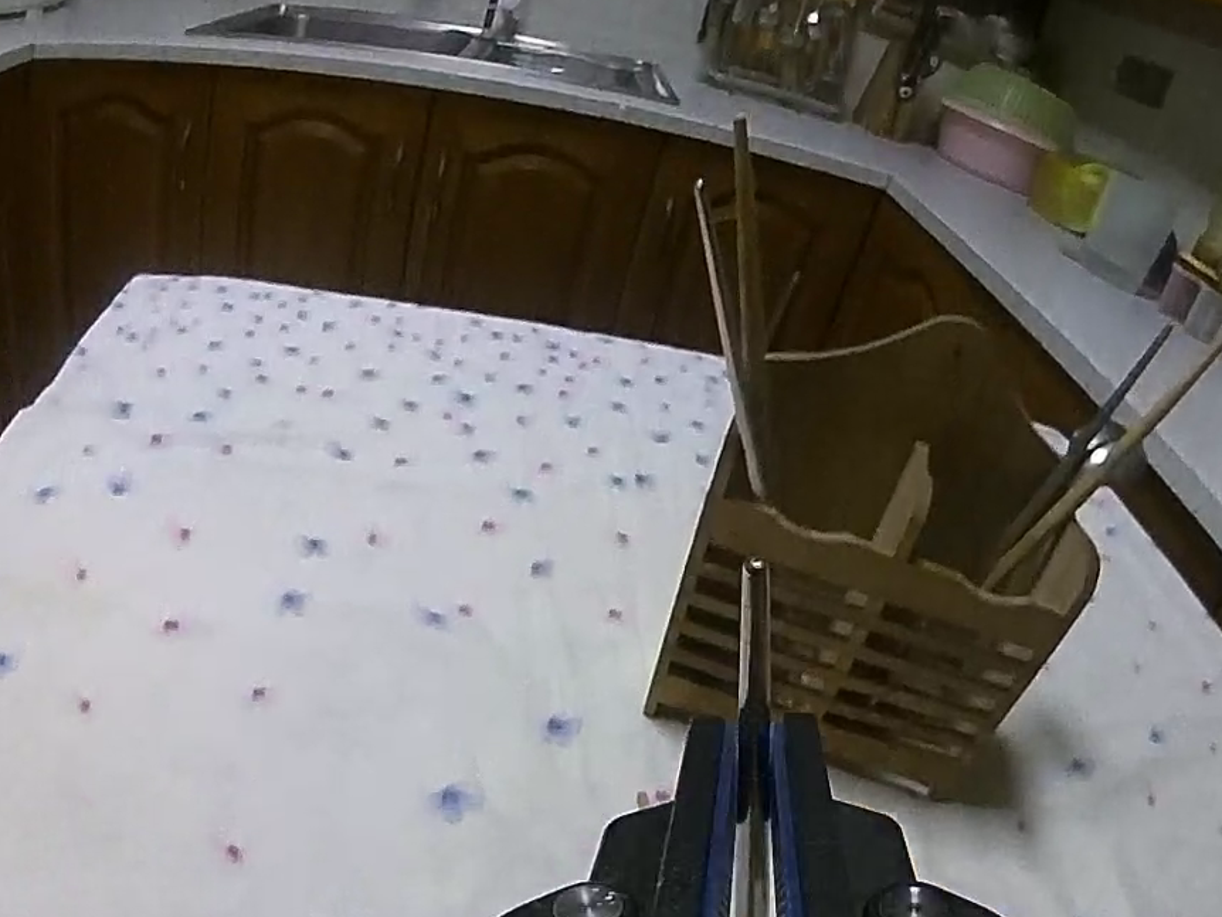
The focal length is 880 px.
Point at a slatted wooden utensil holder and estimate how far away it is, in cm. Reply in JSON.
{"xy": [898, 448], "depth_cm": 34.7}
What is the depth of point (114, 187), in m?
1.03
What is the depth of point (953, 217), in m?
1.16
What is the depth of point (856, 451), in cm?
34.9
